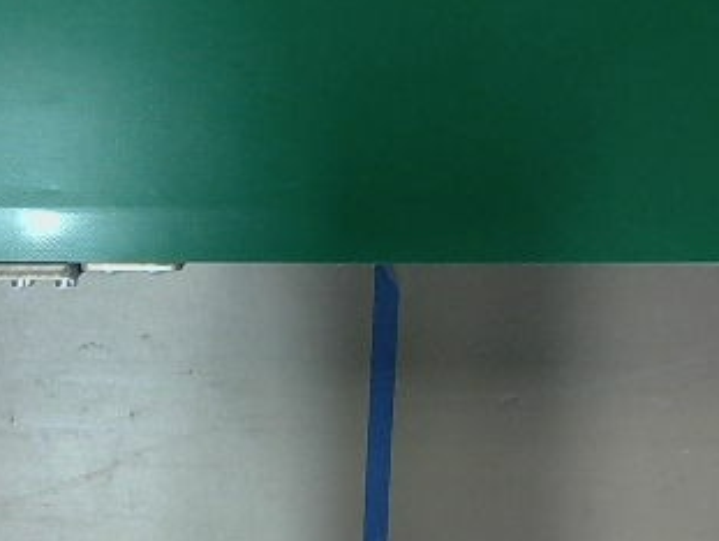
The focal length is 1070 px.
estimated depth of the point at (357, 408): 44 cm
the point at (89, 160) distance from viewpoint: 34 cm
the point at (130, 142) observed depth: 34 cm
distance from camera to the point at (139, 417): 43 cm
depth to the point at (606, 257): 36 cm
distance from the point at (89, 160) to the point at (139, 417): 13 cm
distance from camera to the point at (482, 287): 43 cm
